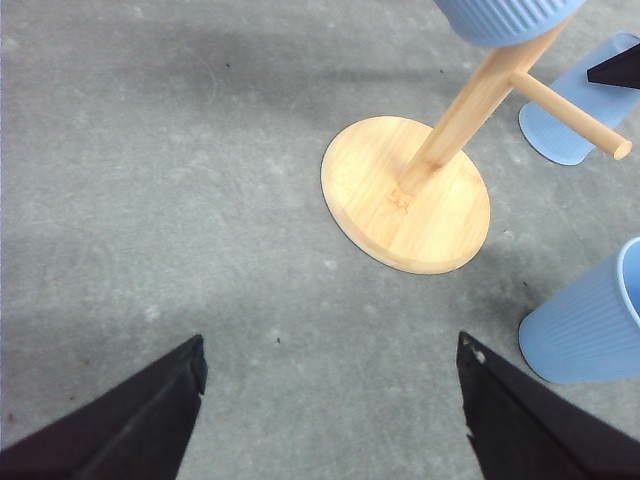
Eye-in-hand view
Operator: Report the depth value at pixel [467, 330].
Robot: Estimated at 34.7 cm.
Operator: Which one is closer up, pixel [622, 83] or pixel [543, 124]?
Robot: Closer: pixel [622, 83]
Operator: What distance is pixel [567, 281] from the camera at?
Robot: That's 40.3 cm.
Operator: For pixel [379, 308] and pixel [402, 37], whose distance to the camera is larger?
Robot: The more distant is pixel [402, 37].
